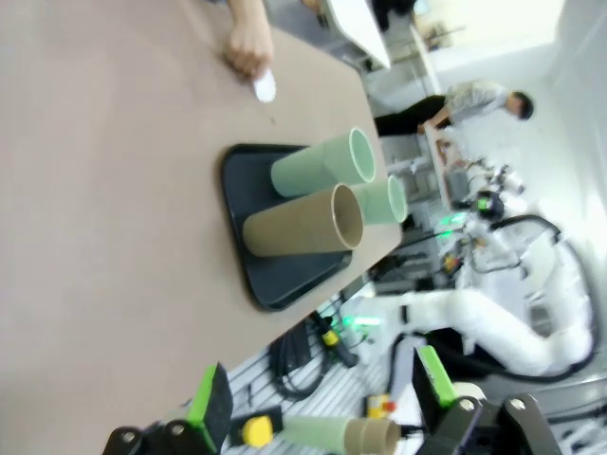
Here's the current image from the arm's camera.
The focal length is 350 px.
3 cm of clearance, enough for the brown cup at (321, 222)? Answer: no
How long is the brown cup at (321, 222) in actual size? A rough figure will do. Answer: 17 cm
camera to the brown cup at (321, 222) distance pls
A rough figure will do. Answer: 41 cm
